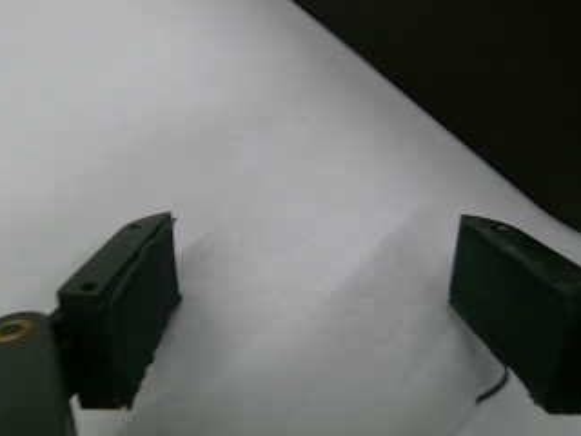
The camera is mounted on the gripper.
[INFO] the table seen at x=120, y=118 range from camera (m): 0.130
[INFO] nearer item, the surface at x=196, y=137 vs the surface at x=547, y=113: surface at x=547, y=113
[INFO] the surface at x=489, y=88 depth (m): 0.111
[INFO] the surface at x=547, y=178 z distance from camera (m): 0.113
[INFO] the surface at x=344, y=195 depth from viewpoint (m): 0.122
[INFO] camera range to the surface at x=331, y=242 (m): 0.115
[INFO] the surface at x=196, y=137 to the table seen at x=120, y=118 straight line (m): 0.027
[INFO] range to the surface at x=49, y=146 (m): 0.124
